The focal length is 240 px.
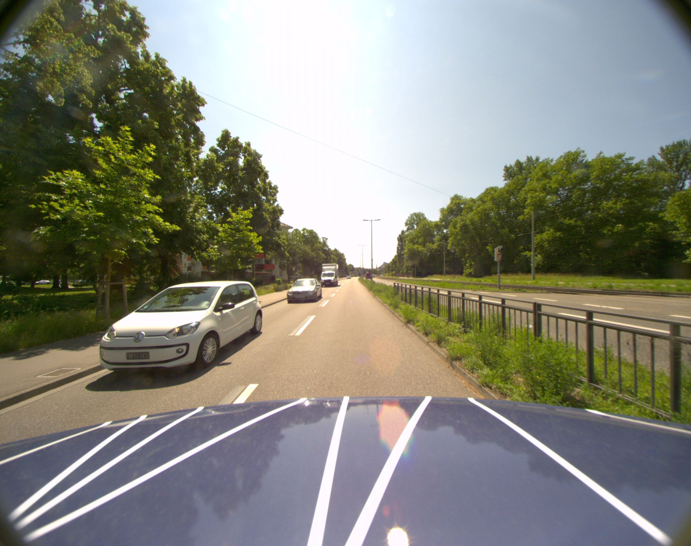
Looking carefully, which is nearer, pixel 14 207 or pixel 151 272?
pixel 14 207

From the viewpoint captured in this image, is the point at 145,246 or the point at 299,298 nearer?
the point at 145,246

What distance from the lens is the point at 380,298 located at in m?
14.6

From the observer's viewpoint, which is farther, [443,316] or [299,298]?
[299,298]

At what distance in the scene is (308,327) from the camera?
790 centimetres

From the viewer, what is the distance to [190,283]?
17176mm

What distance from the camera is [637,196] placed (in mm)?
41988

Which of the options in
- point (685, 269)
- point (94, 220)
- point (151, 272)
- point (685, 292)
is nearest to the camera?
point (94, 220)

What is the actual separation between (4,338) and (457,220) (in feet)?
219

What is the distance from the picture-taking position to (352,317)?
31.3 feet

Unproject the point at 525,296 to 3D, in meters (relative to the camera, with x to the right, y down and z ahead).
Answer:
(11.70, 1.36, 15.86)

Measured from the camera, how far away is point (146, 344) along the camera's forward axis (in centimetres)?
373

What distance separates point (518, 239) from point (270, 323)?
181 ft

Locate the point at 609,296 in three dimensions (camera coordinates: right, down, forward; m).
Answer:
(15.43, 1.23, 14.26)

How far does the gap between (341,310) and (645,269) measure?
5489 centimetres

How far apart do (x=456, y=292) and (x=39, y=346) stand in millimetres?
21899

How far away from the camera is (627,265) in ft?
120

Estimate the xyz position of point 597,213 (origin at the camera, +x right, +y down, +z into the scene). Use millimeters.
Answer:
(43169, -10758, 41892)

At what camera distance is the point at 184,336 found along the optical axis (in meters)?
3.67

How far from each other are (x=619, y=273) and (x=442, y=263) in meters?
36.5

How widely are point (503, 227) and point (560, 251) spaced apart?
11.0 meters

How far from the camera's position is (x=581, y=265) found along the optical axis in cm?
4837

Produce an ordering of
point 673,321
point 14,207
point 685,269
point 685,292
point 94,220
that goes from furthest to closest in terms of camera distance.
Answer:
point 685,269, point 685,292, point 14,207, point 673,321, point 94,220
